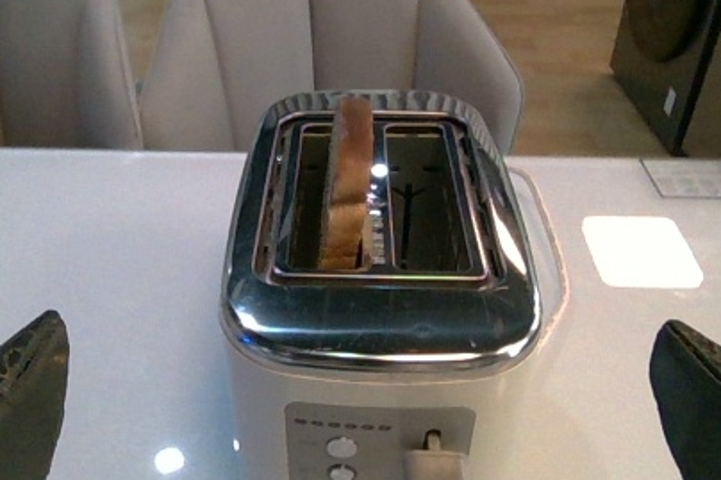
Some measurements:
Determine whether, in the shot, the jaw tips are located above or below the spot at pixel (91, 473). The jaw tips appear above the spot at pixel (91, 473) in the shot.
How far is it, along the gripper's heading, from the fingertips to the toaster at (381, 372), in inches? The toaster at (381, 372): 5.6 inches.
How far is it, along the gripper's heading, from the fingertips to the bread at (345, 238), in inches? The bread at (345, 238): 8.7 inches.
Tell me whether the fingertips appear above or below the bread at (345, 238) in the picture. In the picture, the fingertips are below the bread at (345, 238).
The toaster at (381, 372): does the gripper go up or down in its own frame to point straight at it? The gripper should go down.
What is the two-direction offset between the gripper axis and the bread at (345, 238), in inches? It's 0.6 inches to the right and 5.3 inches down.
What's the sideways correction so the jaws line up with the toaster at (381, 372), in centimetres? Something like 2.6 centimetres to the right.
